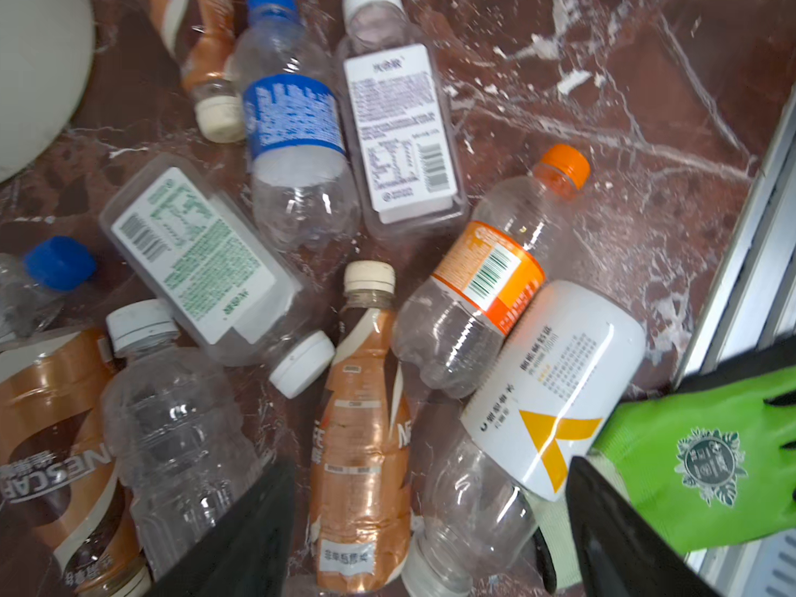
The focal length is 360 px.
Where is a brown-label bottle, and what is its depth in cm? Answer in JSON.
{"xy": [362, 429], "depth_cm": 19.7}
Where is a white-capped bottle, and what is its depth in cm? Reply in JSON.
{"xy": [395, 103], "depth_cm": 22.9}
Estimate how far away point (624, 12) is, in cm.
27.9
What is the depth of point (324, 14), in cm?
27.6
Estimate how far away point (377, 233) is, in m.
0.227
